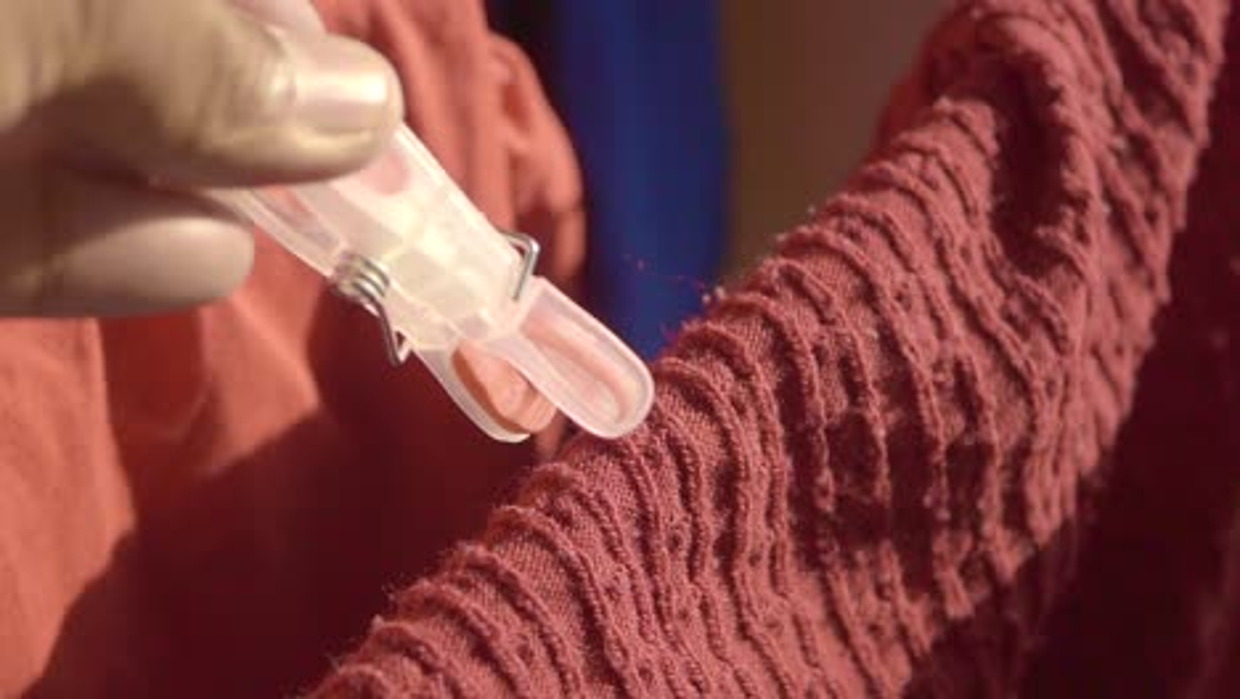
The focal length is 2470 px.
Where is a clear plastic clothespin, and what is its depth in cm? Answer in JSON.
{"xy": [451, 287], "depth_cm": 26.2}
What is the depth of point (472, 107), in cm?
33.6
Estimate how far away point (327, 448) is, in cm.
33.4
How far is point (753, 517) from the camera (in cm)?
30.0
